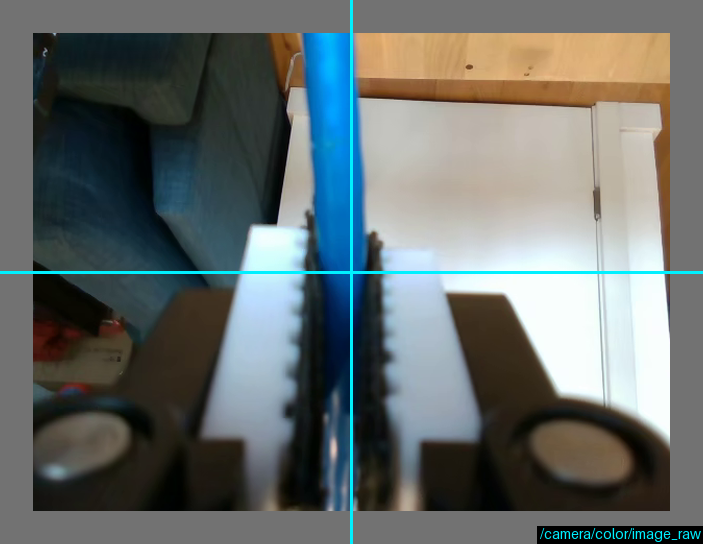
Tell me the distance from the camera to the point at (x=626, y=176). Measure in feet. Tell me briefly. It's about 5.8 ft away.
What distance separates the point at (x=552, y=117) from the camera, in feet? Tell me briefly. Maybe 6.1 ft.
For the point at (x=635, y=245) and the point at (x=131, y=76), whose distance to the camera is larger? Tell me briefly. the point at (x=635, y=245)
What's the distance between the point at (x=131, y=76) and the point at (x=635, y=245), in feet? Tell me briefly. About 4.3 ft.
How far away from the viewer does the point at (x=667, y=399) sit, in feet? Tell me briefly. 5.1 ft or so.
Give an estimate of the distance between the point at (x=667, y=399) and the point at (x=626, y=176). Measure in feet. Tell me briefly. Somewhere around 2.0 ft.
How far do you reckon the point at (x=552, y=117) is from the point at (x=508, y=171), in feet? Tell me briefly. My estimate is 0.8 ft.
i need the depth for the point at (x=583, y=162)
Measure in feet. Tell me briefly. I'd estimate 5.8 ft.
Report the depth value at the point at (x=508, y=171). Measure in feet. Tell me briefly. It's 5.8 ft away.
